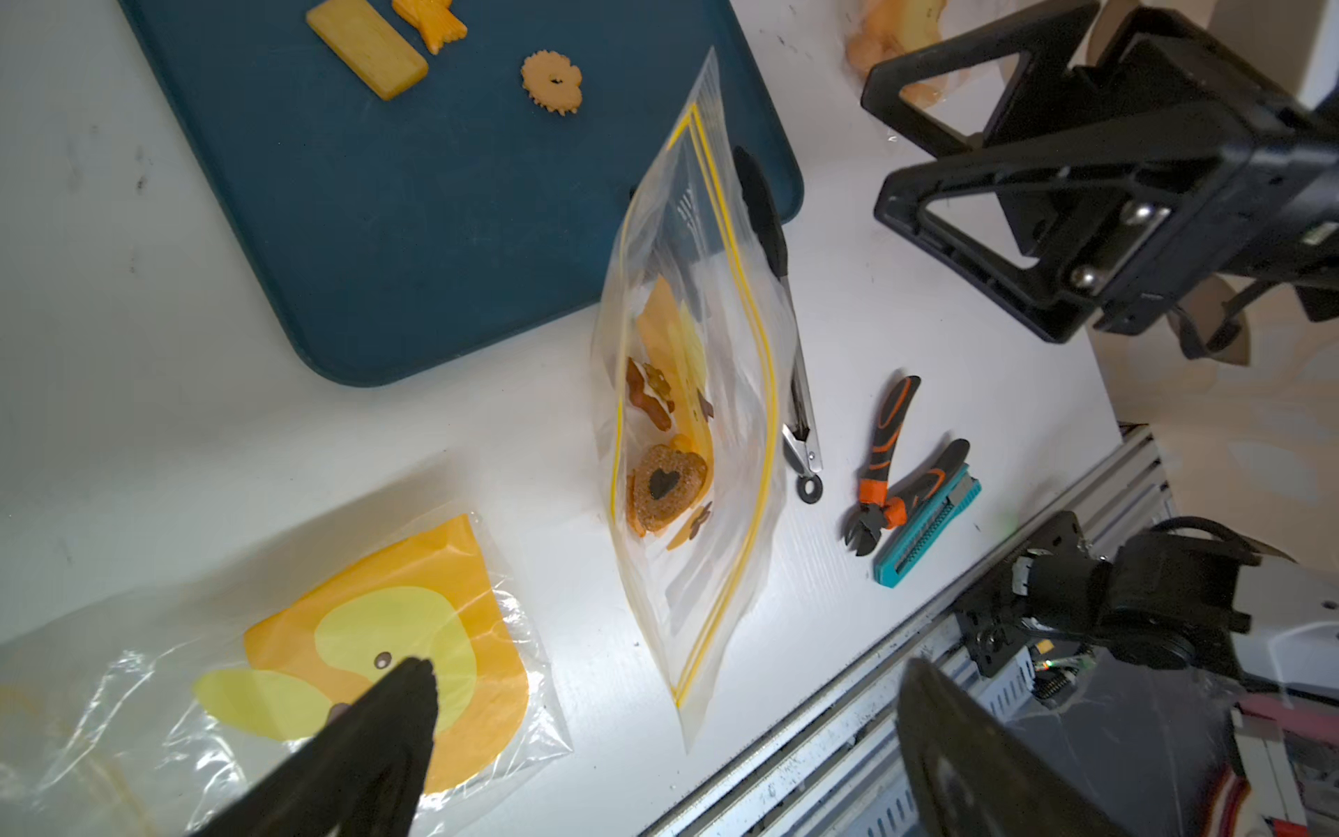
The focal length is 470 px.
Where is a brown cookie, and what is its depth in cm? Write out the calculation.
Location: (671, 472)
Opposite edges: (644, 526), (681, 451)
Span in pixels = √((681 − 644)² + (526 − 451)²) = 84 px
Physical span ≈ 4.8 cm
Depth = focal length × physical span / span in pixels = 470 × 4.8 / 84 = 26.9 cm
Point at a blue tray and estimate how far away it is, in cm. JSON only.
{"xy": [425, 216], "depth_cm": 28.3}
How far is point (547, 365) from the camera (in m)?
0.305
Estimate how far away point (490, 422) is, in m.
0.288
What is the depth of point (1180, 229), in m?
0.140
